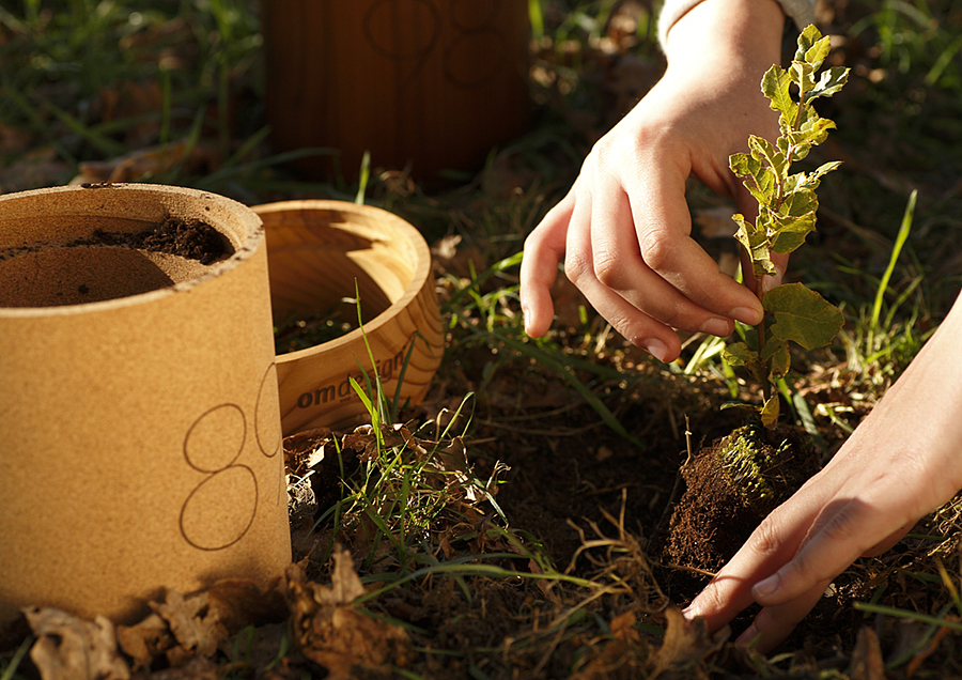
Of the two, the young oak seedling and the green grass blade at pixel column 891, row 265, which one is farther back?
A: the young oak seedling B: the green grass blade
B
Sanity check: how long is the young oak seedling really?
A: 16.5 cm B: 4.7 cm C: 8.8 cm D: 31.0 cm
A
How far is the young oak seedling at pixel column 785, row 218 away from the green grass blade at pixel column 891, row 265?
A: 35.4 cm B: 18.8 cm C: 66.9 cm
B
